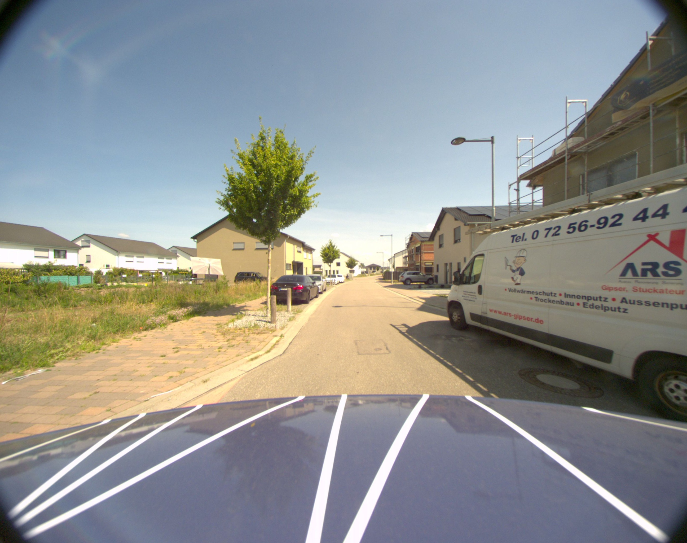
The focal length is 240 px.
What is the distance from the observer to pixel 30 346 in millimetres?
4425

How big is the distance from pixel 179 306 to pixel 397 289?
17516 millimetres

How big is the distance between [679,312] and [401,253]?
184 ft

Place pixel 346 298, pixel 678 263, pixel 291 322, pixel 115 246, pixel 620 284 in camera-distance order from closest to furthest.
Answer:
pixel 678 263 < pixel 620 284 < pixel 291 322 < pixel 346 298 < pixel 115 246

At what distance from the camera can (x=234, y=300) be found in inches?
514

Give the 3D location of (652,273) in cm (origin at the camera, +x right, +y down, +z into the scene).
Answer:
(321, -1, 252)

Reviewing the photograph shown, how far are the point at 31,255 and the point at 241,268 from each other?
3037cm

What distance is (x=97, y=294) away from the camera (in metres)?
23.8

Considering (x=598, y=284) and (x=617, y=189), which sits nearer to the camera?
(x=598, y=284)

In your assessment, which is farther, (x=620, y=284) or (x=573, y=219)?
(x=573, y=219)

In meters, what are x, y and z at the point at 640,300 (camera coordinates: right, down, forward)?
(3.19, 0.29, 2.61)

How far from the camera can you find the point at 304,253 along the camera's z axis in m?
39.2

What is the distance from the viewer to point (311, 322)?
8.40 metres

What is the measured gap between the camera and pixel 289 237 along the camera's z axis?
31.1 meters

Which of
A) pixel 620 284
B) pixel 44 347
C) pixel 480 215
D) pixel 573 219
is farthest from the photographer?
pixel 480 215

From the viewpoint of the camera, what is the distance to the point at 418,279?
95.3ft

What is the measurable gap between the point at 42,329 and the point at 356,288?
23.0 m

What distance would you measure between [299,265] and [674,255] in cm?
3428

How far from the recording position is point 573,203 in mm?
9010

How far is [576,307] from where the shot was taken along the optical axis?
3.24 metres

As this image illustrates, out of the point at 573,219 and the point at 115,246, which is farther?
the point at 115,246

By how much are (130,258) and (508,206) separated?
6122 centimetres

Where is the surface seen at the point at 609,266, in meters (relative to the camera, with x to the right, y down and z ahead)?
(3.17, -0.09, 2.90)
